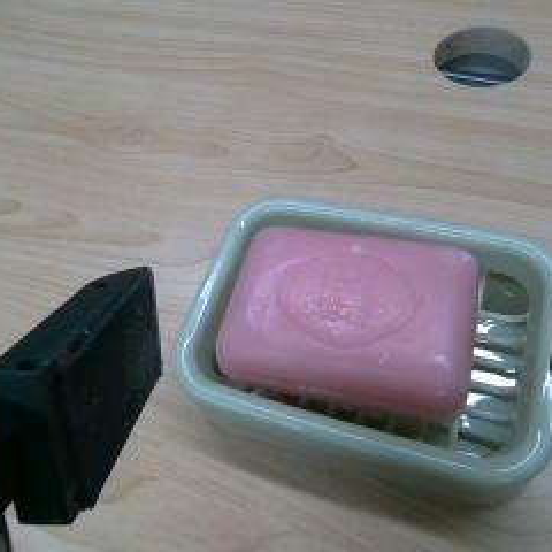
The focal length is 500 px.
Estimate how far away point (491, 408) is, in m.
0.15
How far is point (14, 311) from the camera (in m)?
0.22
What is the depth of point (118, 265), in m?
0.23
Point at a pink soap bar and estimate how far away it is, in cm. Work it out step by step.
Position in the image: (350, 318)
Edge pixels: (233, 294), (473, 339)
Apparent size = √((473 - 233)² + (339 - 294)²) = 244 px
Actual size ≈ 7.5 cm
Depth = focal length × actual size / apparent size = 500 × 7.5 / 244 = 15.4 cm
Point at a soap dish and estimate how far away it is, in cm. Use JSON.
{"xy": [468, 461], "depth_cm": 13.8}
